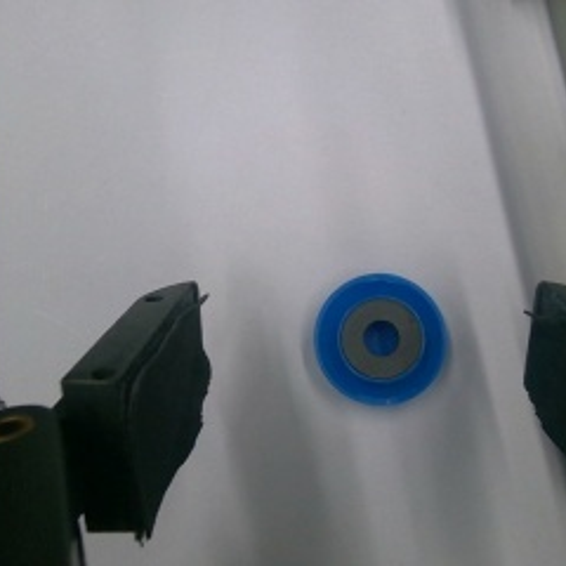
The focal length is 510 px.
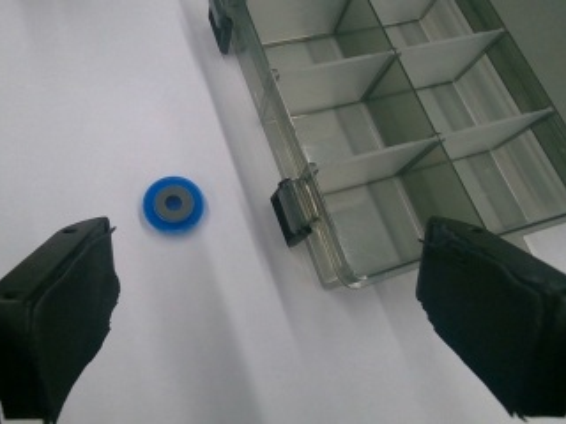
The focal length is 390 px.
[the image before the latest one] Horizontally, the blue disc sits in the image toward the right.
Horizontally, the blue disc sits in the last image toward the left.
